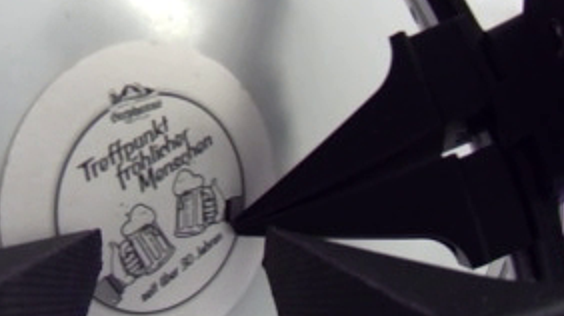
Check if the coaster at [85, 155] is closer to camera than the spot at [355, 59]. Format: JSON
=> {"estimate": true}
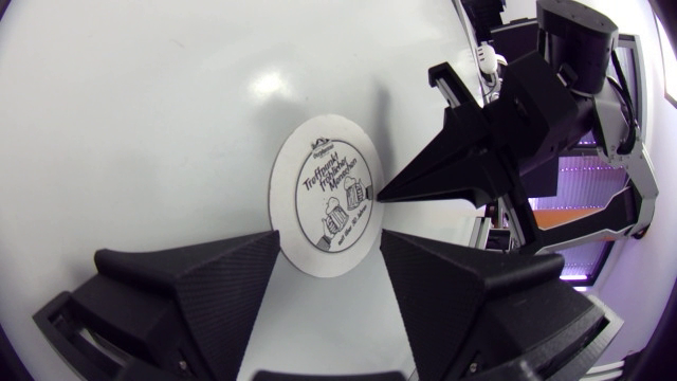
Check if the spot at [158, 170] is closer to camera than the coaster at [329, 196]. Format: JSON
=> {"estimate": true}
